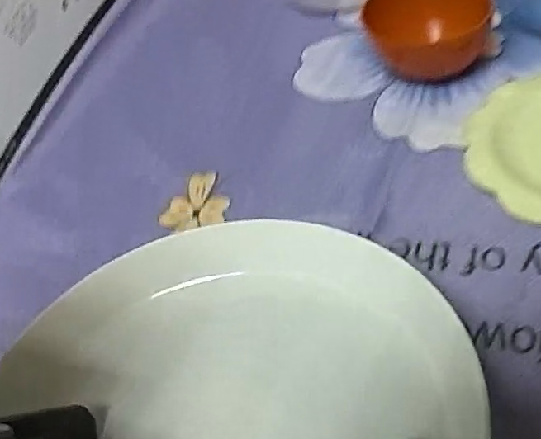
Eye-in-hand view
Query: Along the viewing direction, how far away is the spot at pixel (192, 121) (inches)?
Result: 13 inches.
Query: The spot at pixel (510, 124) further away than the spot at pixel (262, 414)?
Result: Yes.
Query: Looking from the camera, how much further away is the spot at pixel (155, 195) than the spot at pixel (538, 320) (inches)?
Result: 4 inches.
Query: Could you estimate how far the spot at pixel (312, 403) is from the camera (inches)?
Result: 8 inches.
